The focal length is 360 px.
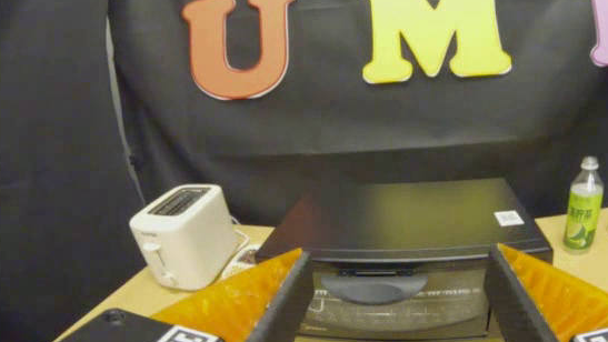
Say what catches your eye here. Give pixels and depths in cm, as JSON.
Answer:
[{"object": "bottle", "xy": [582, 205], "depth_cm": 46.8}, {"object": "curved handle", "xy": [376, 285], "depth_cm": 35.4}, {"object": "white toaster", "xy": [185, 237], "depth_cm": 58.5}]

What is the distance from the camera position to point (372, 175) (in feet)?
2.69

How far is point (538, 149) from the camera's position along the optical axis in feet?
2.30

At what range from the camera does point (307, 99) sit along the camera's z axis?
815 millimetres

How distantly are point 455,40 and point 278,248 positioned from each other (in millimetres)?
626

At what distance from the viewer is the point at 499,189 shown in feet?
1.55

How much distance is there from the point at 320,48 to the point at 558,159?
64.7 cm

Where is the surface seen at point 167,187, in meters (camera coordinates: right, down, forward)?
(-0.409, 0.068, 1.007)

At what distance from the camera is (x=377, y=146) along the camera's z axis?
796 mm

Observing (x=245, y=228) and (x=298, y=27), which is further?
(x=245, y=228)

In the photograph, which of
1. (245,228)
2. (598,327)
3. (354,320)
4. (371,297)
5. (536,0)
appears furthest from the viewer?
(245,228)

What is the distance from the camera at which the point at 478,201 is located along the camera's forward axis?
0.45 m

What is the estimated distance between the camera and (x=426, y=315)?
38.2 centimetres

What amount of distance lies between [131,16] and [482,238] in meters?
1.03

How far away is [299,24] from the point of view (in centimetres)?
76.8

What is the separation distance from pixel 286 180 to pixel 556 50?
0.74m

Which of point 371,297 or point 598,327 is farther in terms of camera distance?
point 371,297

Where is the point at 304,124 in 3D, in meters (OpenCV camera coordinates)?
(-0.001, -0.122, 0.832)
